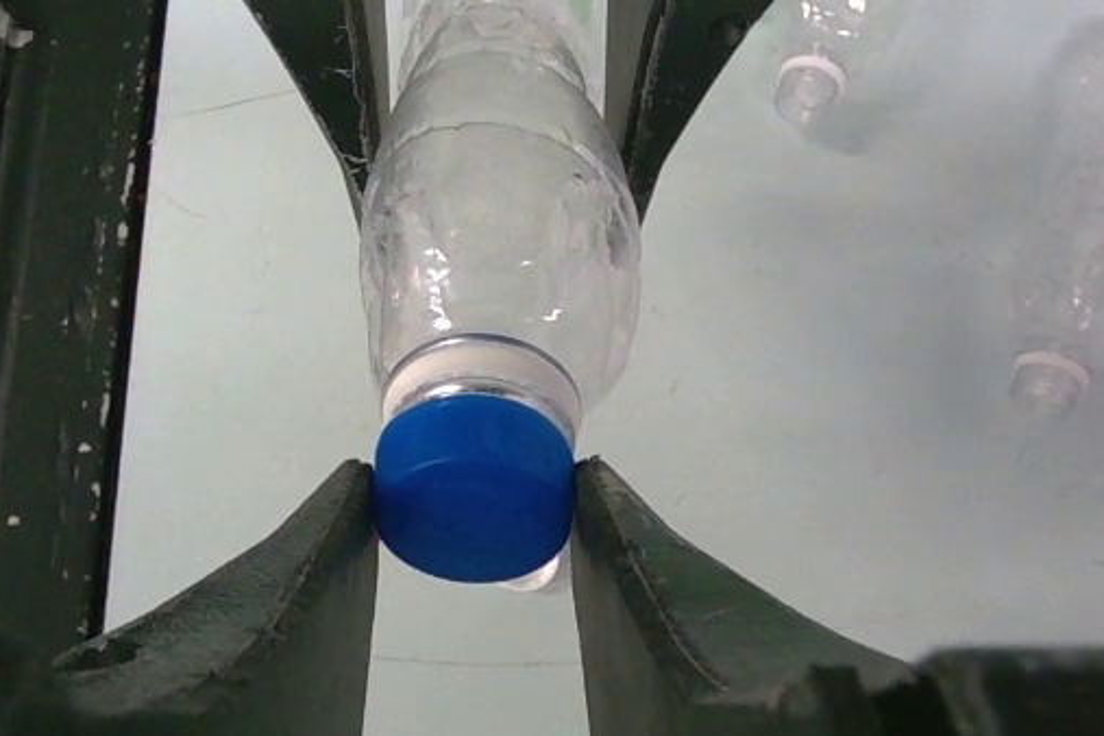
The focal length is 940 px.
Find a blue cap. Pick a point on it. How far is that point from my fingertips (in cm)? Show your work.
Where the fingertips would meet: pixel (471, 480), depth ≈ 14.9 cm
Blue cap: pixel (473, 482), depth ≈ 13.0 cm
Ahead = object depth - fingertip depth = 13.0 - 14.9 = -1.9 cm
Right of the fingertips ≈ 0.0 cm
Down from the fingertips ≈ -0.2 cm
Straight-line distance = √(ahead² + right² + down²) = √((-1.9)² + 0.0² + (-0.2)²) = 1.9 cm
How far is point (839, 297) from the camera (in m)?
0.462
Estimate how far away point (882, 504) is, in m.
0.441
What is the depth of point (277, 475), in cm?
39.7
